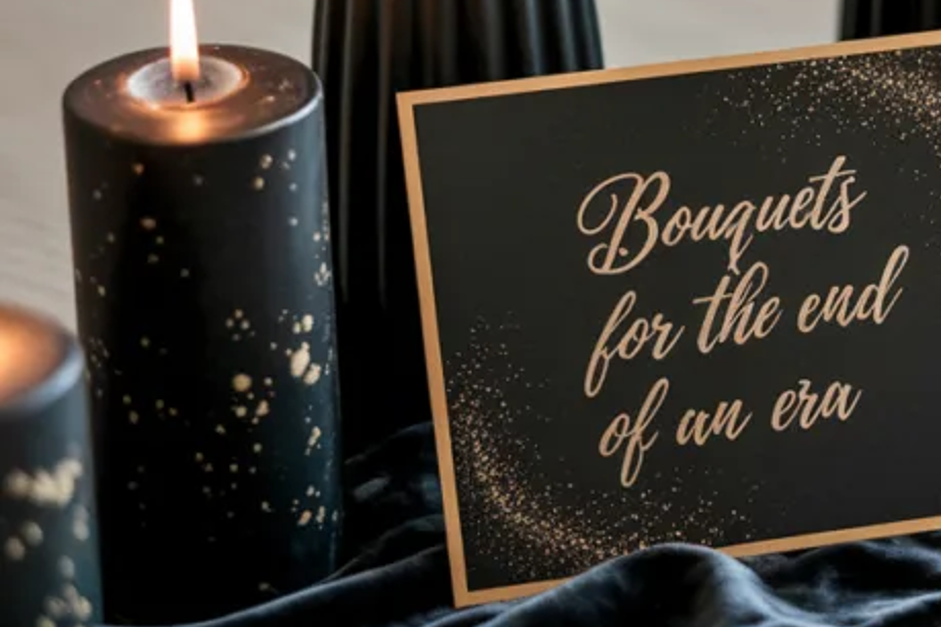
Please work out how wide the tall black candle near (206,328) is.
6.4 centimeters
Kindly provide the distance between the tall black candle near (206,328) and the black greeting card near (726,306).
14.3 centimeters
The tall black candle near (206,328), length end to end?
14.0 centimeters
